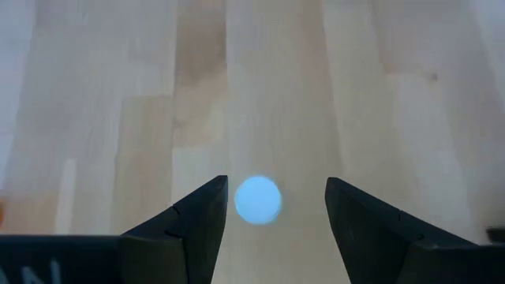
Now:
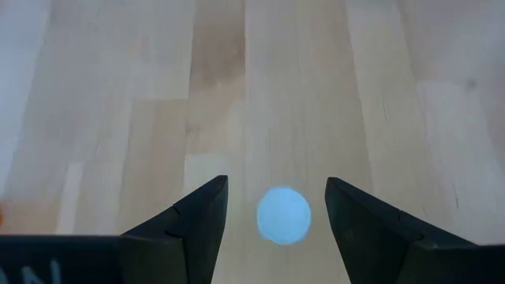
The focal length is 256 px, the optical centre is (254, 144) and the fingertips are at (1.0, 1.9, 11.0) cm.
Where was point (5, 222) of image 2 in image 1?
[6, 217]
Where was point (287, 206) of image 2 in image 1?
[262, 194]
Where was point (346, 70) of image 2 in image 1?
[319, 66]
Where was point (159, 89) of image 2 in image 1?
[146, 87]
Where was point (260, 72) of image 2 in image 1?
[240, 69]
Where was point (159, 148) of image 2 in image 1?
[148, 144]
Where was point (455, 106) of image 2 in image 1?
[419, 98]
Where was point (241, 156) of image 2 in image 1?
[222, 149]
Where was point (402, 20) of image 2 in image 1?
[373, 18]
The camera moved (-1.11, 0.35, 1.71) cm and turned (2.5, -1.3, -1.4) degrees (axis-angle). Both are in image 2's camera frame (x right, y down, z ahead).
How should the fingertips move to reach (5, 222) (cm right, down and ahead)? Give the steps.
In image 1: (6, 217)
Lens distortion: small
Corrected for the turn = (6, 217) rotated by (-2.5, 1.3, 1.4) degrees = (12, 222)
Shift in x = 12 - 5 = 7 px, too small to triangulate
Depth ~ 19.2 cm
Right of the camera ~ -18.9 cm
Down from the camera ~ 5.9 cm
From the fingertips = (right, down, depth) - fingertips = (-18.9, 5.9, 19.2) - (1.0, 1.9, 11.0) = (-19.9, 4.0, 8.2) cm
Between the fingers? no
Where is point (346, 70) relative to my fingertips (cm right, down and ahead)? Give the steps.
In image 1: (319, 66)
Lens distortion: small
Corrected for the turn = (319, 66) rotated by (-2.5, 1.3, 1.4) degrees = (326, 79)
Shift in x = 326 - 346 = -20 px
Pixels from centre = 326 - 254 = 72 px
Depth = (focal length * move right - pixels from centre * move ahead) / shift = (256 * (-1.11) - 72 * 1.71) / (-20) = (-284.16 - 123.12) / (-20) = -407.28 / (-20) = 20.4 cm
Right of the camera = (x - centre x) * depth / focal length = (346 - 254) * 20.4 / 256 = 7.3 cm
Down from the camera = (y - centre y) * depth / focal length = (70 - 144) * 20.4 / 256 = -5.9 cm
From the fingertips = (right, down, depth) - fingertips = (7.3, -5.9, 20.4) - (1.0, 1.9, 11.0) = (6.3, -7.8, 9.4) cm
Between the fingers? no
